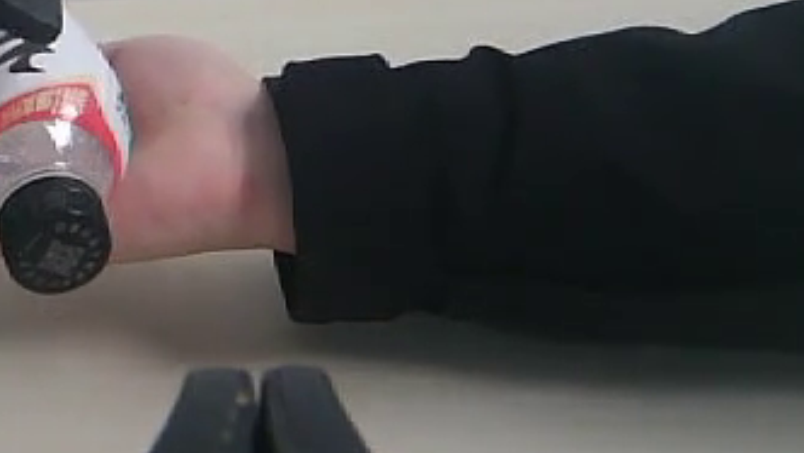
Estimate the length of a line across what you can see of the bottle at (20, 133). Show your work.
Real span ≈ 6.8 cm
Edges: (9, 34), (39, 292)
Span in the image = √((39 - 9)² + (292 - 34)²) = 260 px
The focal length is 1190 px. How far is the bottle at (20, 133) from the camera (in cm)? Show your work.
Depth = focal length · real span / span in the image = 1190 · 6.8 / 260 = 31.1 cm
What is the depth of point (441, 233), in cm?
37.1
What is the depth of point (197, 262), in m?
0.469
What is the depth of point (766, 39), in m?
0.363
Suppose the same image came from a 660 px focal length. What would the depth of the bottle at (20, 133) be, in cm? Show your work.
Depth = focal length · real span / span in the image = 660 · 6.8 / 260 = 17.3 cm
